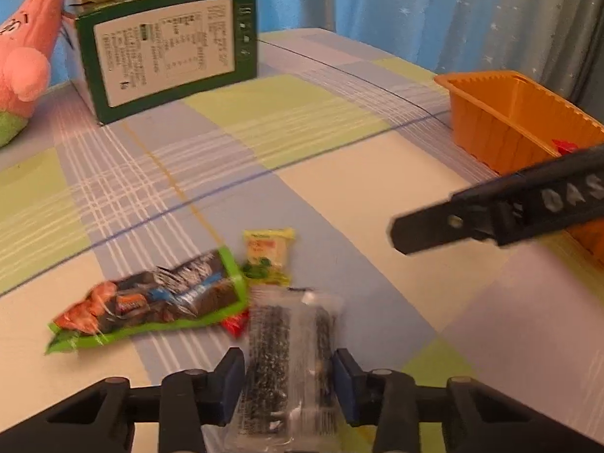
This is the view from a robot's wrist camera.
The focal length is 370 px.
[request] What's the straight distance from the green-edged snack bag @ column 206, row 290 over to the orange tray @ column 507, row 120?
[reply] 26.6 cm
